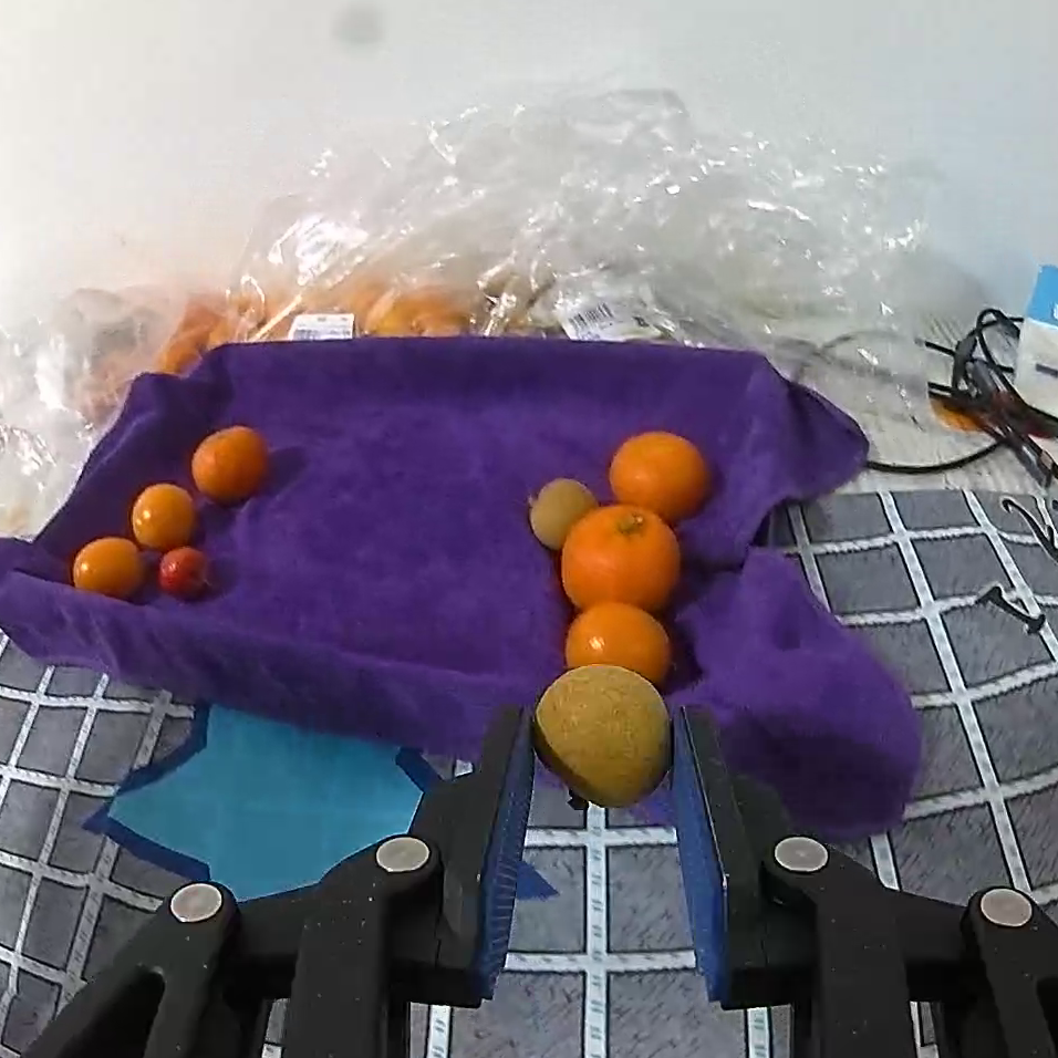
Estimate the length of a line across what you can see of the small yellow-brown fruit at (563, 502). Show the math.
Real span ≈ 2.6 cm
Endpoints: (535, 536), (579, 483)
Span in pixels = sqrt((579 - 535)^2 + (536 - 483)^2) = 69 px
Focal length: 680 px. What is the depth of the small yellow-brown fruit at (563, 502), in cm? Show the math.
Depth = focal length * real span / span in pixels = 680 * 2.6 / 69 = 25.6 cm
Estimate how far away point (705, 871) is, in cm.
7.9
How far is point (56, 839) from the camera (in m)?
0.179
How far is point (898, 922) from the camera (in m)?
0.068
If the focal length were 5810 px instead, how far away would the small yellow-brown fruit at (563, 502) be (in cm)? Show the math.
Depth = focal length * real span / span in pixels = 5810 * 2.6 / 69 = 218.9 cm
